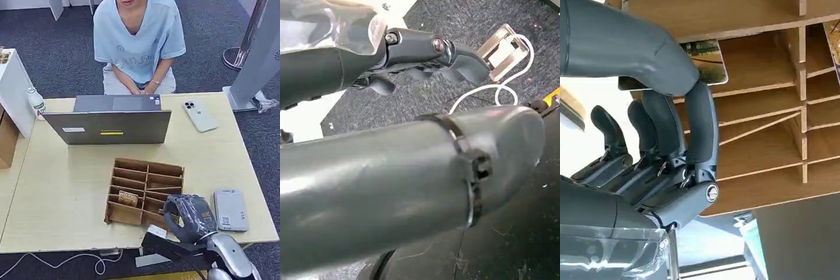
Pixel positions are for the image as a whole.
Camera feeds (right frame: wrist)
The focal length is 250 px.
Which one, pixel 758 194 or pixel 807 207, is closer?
pixel 758 194

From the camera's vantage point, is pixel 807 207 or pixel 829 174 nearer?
pixel 829 174

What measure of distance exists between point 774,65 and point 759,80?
1.6 centimetres

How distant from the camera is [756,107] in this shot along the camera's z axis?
6.26 inches

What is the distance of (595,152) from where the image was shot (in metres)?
0.343

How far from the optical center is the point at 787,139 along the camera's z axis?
20.2 cm

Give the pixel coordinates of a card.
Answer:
(704,58)

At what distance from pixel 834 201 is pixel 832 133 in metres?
0.133

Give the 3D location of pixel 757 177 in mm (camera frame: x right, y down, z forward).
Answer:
(49, 32, 218)

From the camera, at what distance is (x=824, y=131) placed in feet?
0.655

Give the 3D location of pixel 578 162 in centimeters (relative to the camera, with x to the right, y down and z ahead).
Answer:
(-17.4, 3.3, 35.6)

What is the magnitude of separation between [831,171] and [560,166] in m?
0.342

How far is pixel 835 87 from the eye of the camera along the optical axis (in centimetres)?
16.4

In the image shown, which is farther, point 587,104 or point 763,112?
point 587,104

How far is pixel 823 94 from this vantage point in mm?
163

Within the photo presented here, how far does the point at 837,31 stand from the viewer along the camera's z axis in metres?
0.155

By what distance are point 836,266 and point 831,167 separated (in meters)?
0.115

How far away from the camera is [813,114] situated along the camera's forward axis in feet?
0.570
